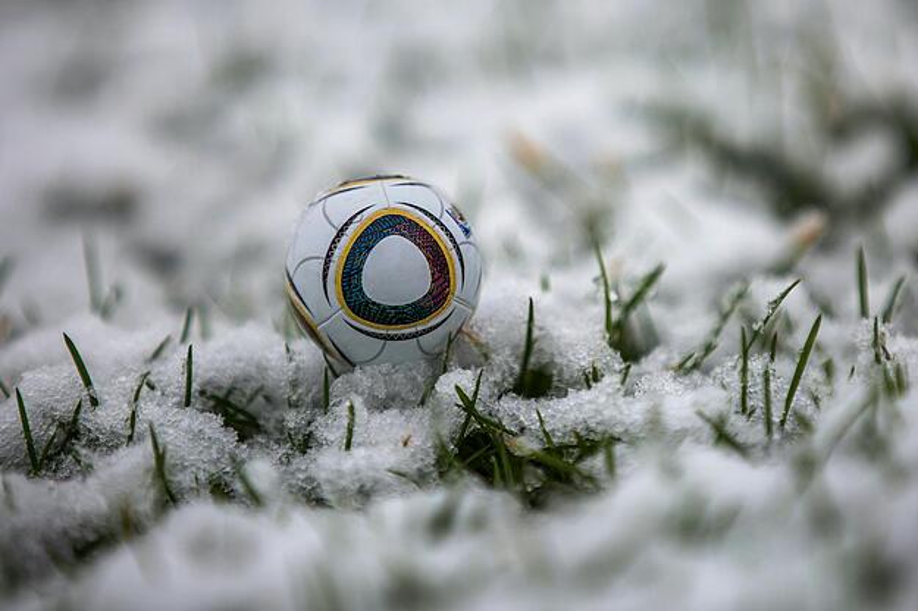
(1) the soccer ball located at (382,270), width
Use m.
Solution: 0.044 m
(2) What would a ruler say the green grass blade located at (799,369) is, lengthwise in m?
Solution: 0.027 m
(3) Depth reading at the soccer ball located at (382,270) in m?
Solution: 0.266 m
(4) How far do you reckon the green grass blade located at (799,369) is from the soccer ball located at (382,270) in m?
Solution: 0.096 m
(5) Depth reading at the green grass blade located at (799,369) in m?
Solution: 0.262 m
